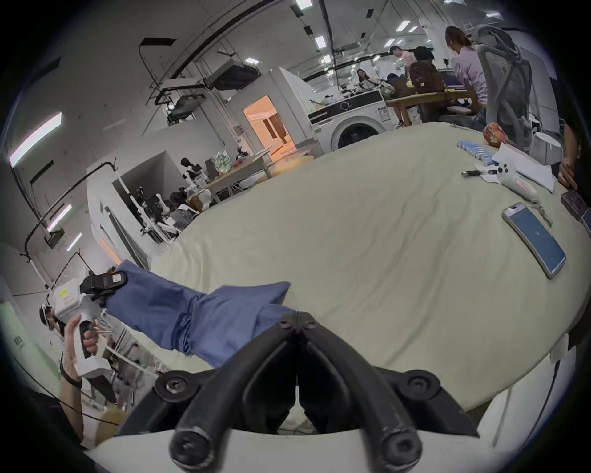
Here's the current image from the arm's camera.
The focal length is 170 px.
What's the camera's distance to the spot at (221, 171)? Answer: 1288 millimeters, roughly.
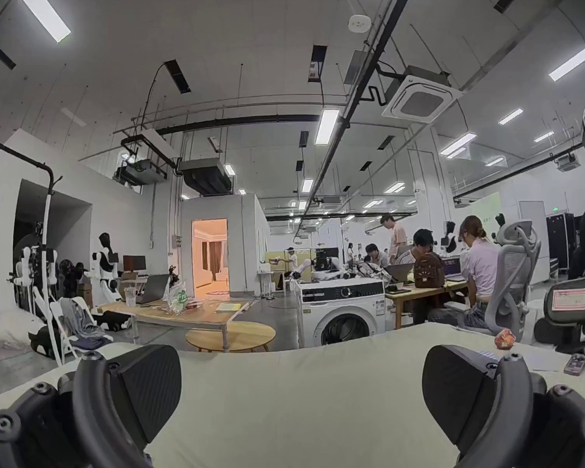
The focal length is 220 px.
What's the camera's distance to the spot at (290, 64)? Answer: 3936 millimeters, roughly.
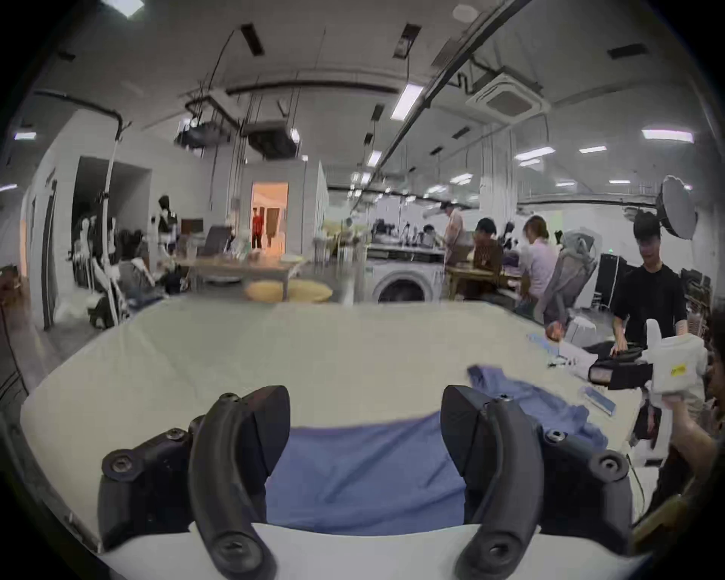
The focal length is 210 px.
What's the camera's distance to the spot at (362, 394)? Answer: 445 millimeters, roughly.
